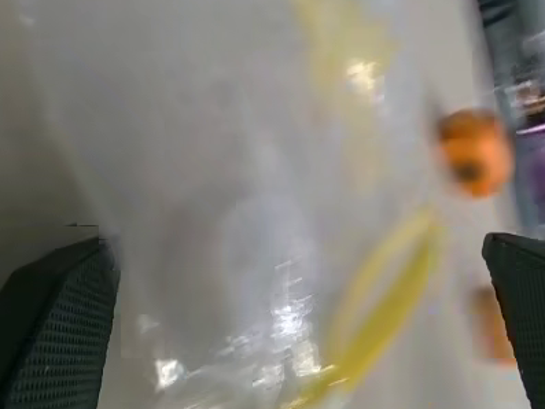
camera to the point at (529,249) distance pls
A. 252 millimetres
B. 151 millimetres
C. 90 millimetres
Answer:
C
The point at (18,124) from the point at (0,358), distance?
A. 40 millimetres
B. 25 millimetres
Answer:
A
What's the depth to the point at (0,358)?
A. 15 millimetres
B. 60 millimetres
C. 37 millimetres
D. 23 millimetres
Answer:
B
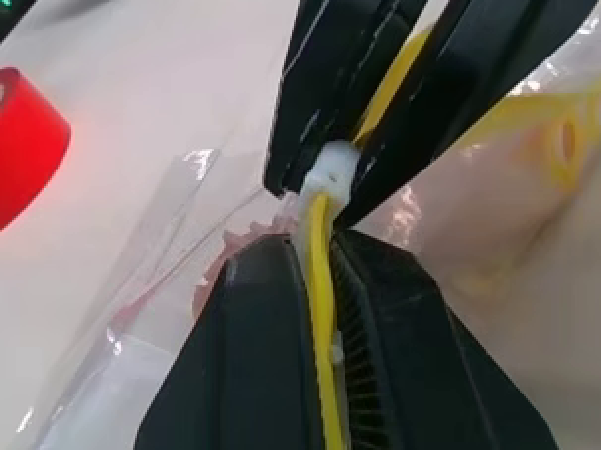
camera to the point at (461,407) distance pls
A. 67 millimetres
B. 31 millimetres
C. 148 millimetres
D. 324 millimetres
Answer:
A
The point at (92,143) from the point at (316,30), distance?
A. 335 millimetres
B. 214 millimetres
Answer:
A
What's the depth to the point at (191,185)?
A. 153 millimetres
B. 674 millimetres
C. 321 millimetres
Answer:
C
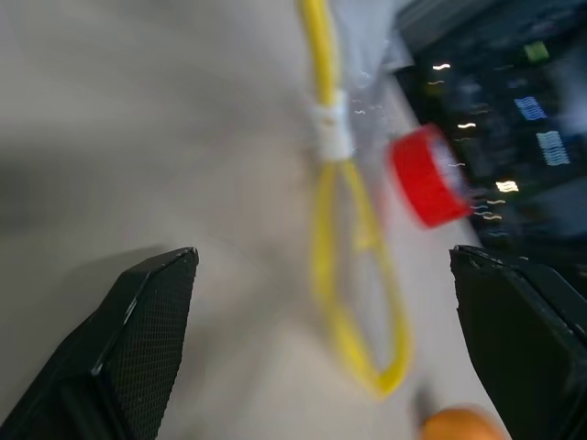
camera to the point at (255,391) distance pls
A. 207 millimetres
B. 118 millimetres
Answer:
B
The point at (506,275) from the point at (76,263), distance?
A. 99 millimetres
B. 51 millimetres
Answer:
A
What's the depth to the point at (152,405)?
A. 44 millimetres
B. 69 millimetres
Answer:
B
